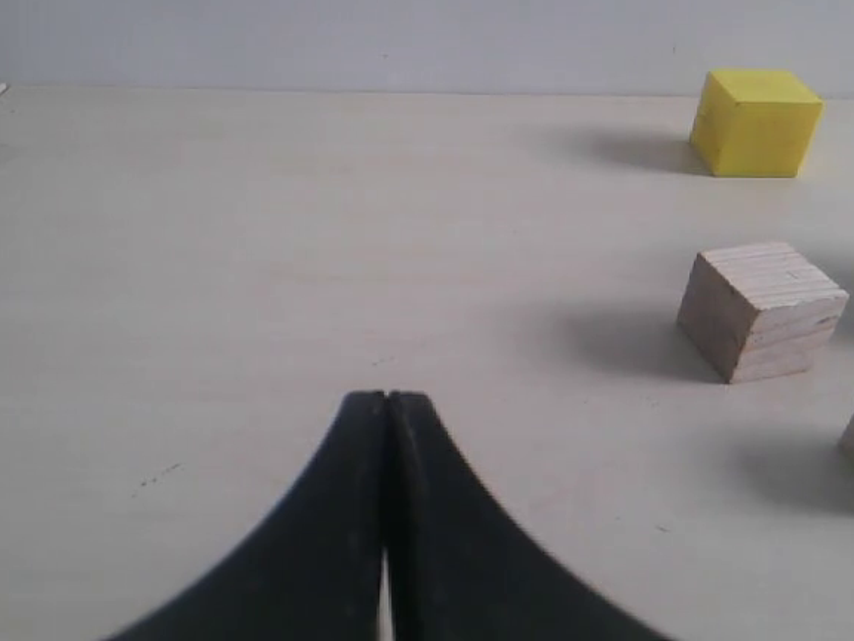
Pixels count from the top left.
- the layered plywood cube physical width (centimetres): 7.5
- depth of the layered plywood cube (centimetres): 34.0
